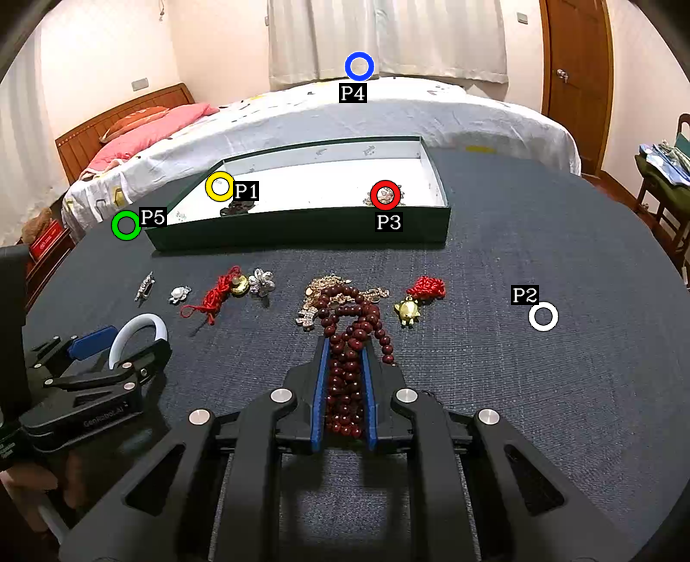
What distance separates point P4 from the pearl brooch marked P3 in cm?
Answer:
Around 174.4 centimetres, point to point.
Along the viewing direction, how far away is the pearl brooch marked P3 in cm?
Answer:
24.8 centimetres or so.
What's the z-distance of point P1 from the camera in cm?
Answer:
Depth: 39.1 centimetres.
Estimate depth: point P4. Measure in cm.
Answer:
It's 136.3 centimetres away.
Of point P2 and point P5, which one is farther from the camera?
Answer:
Farther: point P5
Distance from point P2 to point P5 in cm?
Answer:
They're about 64.9 centimetres apart.
